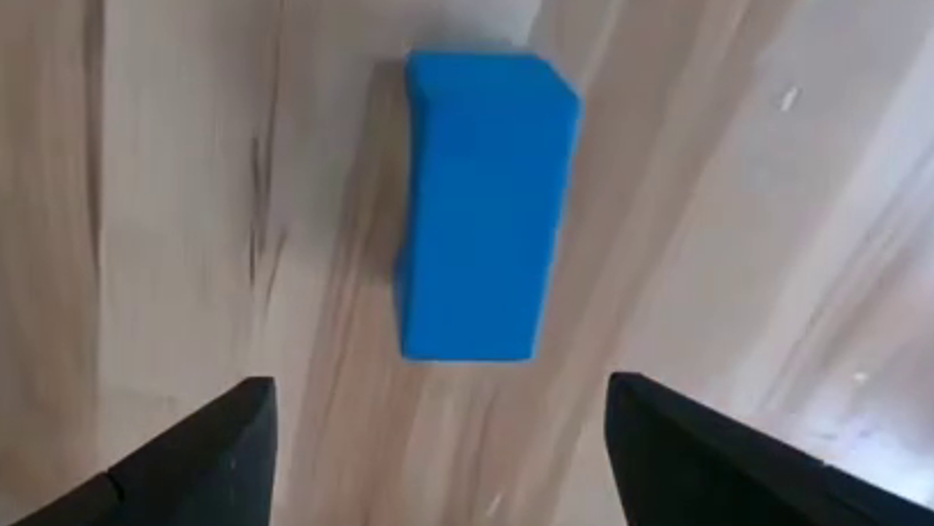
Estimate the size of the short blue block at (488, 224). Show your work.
Real size: about 6.7 cm
Endpoints: (484, 361), (494, 52)
Size in pixels = sqrt((494 - 484)^2 + (361 - 52)^2) = 309 px
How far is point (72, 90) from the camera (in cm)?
16.2
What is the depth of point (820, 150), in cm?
18.1
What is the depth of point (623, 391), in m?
0.100
